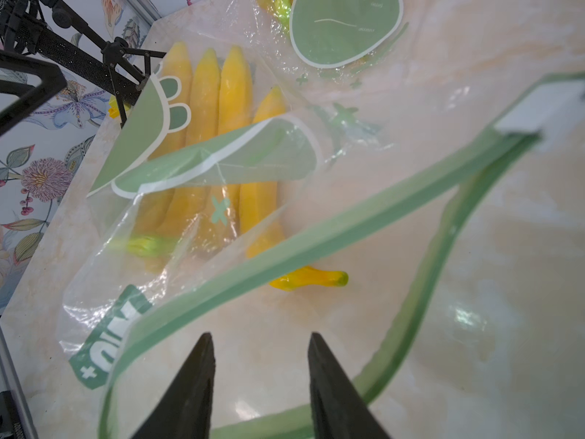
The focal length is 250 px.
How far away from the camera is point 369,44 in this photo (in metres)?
0.238

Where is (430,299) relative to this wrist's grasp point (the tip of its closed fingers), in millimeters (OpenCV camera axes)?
(97, 0, 73)

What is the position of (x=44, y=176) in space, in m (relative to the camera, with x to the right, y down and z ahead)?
(-0.558, -0.089, 0.487)

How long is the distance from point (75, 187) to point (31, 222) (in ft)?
0.461

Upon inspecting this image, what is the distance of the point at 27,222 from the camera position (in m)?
0.476

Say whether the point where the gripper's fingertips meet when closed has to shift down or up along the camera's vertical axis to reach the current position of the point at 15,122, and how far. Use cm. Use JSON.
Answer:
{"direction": "up", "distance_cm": 10.4}

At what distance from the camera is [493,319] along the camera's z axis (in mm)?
156

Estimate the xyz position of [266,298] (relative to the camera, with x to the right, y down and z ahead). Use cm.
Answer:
(-2.4, 6.4, 21.5)

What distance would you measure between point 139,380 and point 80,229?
0.305 m

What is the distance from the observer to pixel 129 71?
1.297ft

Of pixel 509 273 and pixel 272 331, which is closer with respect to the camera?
pixel 509 273

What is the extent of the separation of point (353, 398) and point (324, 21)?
0.991 ft

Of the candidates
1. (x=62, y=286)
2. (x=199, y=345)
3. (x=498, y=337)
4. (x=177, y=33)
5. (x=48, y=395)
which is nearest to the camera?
(x=199, y=345)

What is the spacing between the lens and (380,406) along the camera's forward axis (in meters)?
0.163

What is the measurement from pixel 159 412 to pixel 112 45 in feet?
1.676

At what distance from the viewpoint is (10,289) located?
0.469 m

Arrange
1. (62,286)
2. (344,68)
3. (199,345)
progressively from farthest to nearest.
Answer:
(62,286), (344,68), (199,345)

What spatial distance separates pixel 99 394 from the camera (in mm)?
262

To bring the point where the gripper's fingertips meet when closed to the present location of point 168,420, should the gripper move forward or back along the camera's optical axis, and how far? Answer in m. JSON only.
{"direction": "back", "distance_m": 0.039}

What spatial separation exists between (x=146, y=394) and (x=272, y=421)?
14.4 cm

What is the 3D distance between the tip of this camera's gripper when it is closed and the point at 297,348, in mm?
107

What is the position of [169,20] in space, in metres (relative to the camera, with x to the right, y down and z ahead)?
(-0.282, -0.425, 0.518)

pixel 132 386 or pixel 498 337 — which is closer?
pixel 498 337

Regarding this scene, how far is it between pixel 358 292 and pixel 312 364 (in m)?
0.104

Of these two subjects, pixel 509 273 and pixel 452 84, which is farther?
pixel 452 84

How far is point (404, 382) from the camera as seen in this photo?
0.162 m

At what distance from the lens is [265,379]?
0.195 m
